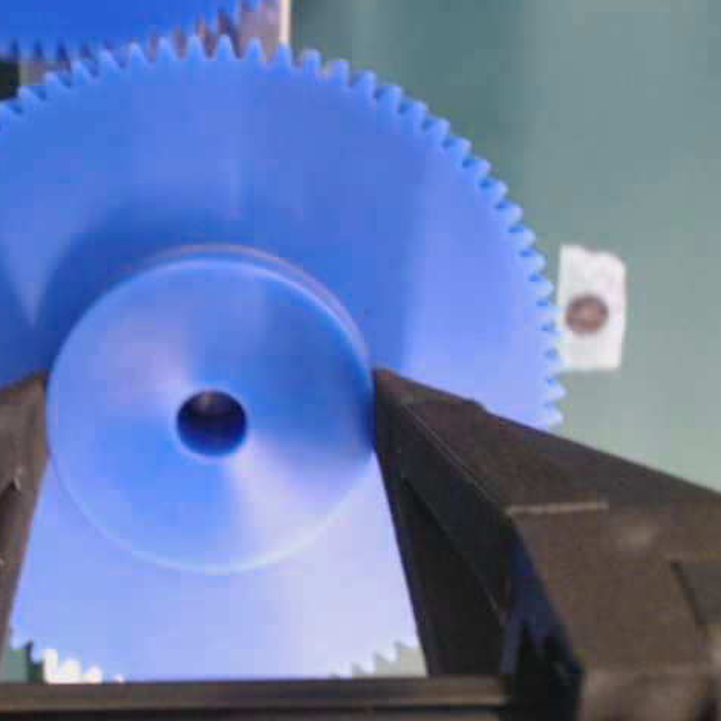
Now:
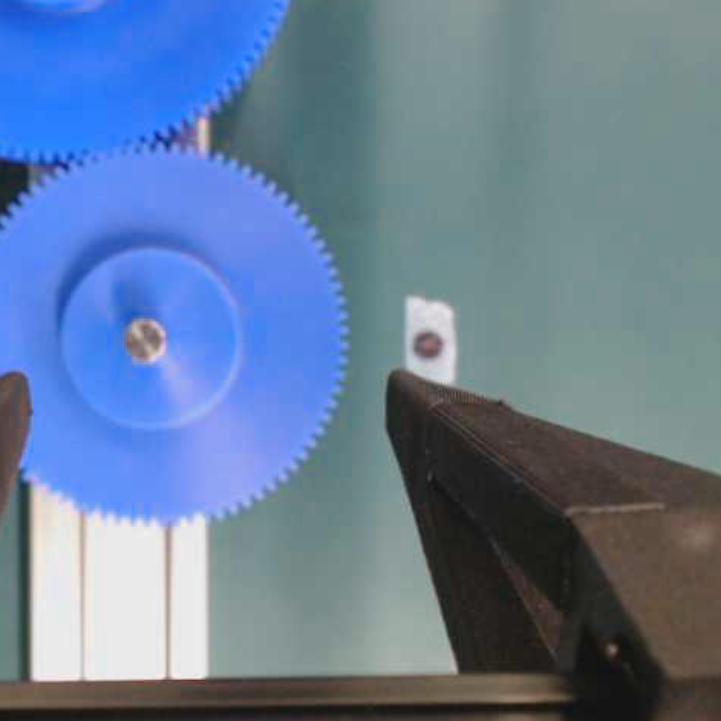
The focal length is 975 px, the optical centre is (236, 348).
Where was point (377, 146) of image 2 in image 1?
[533, 22]
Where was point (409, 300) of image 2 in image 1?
[565, 251]
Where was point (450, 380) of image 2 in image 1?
[614, 361]
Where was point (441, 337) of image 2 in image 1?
[606, 303]
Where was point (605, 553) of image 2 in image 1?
on the gripper
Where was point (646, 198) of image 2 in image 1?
out of view
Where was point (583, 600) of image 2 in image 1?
on the gripper
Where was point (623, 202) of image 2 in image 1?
out of view
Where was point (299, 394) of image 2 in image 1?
hidden
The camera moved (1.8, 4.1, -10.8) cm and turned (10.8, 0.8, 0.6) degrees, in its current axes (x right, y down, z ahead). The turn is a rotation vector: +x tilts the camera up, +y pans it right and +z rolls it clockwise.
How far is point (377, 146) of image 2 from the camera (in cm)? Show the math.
Same point in image 1: (533, 22)
Lens distortion: small
Without the rotation = (533, 22) rotated by (-10.8, -0.8, -0.6) degrees = (503, 214)
Shift in x = 503 - 377 = 126 px
Pixels from centre = 503 - 236 = 267 px
Depth = (focal length * move right - pixels from centre * move ahead) / shift = (975 * 1.8 - 267 * (-10.8)) / 126 = (1755 - (-2883.6)) / 126 = 4638.6 / 126 = 36.8 cm
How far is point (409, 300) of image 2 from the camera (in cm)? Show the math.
Same point in image 1: (565, 251)
Lens distortion: small
Without the rotation = (565, 251) rotated by (-10.8, -0.8, -0.6) degrees = (549, 432)
Shift in x = 549 - 409 = 140 px
Pixels from centre = 549 - 236 = 313 px
Depth = (focal length * move right - pixels from centre * move ahead) / shift = (975 * 1.8 - 313 * (-10.8)) / 140 = (1755 - (-3380.4)) / 140 = 5135.4 / 140 = 36.7 cm
